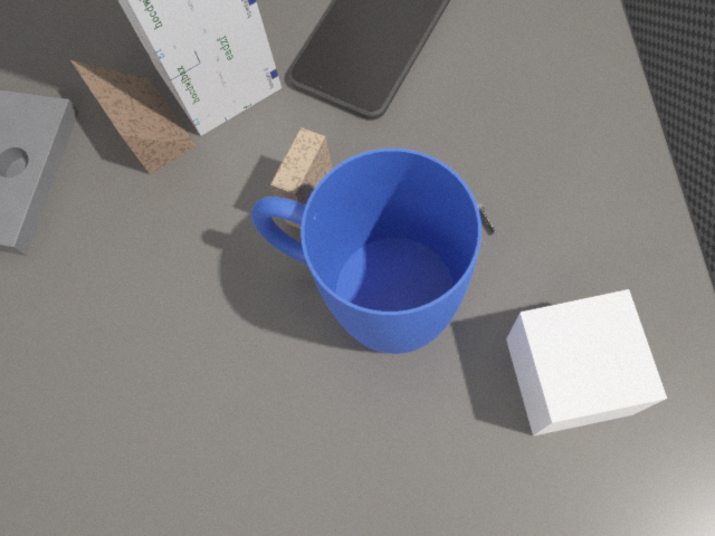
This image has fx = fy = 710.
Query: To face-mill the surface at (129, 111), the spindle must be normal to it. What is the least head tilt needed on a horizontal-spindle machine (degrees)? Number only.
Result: 35
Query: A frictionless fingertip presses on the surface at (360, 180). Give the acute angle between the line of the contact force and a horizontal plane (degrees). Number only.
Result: 1
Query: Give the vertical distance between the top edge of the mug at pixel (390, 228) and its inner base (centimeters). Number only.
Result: 9.4
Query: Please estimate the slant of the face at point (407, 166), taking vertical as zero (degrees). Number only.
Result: 0
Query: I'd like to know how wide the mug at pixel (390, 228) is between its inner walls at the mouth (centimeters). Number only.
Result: 7.7
